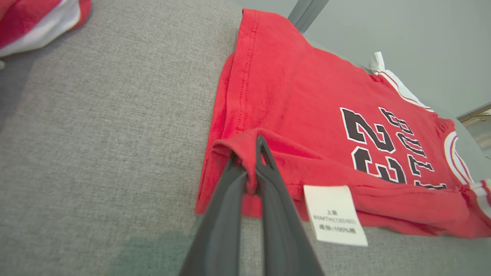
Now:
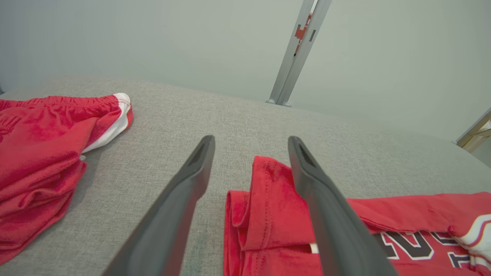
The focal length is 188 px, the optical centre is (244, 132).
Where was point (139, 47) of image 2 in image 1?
out of view
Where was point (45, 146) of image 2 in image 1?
out of view
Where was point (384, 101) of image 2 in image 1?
[410, 58]
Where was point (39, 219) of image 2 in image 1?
out of view
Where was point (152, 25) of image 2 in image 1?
out of view
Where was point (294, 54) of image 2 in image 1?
out of view
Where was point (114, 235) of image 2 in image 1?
[49, 198]
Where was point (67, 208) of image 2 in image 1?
out of view
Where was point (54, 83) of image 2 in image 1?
out of view
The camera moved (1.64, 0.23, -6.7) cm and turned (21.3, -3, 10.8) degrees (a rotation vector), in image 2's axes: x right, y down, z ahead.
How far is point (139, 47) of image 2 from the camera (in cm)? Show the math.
Match in image 1: out of view, so can't triangulate
Estimated depth ≈ 57.5 cm
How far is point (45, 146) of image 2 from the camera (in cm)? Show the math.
Match in image 1: out of view, so can't triangulate
Estimated depth ≈ 13.5 cm
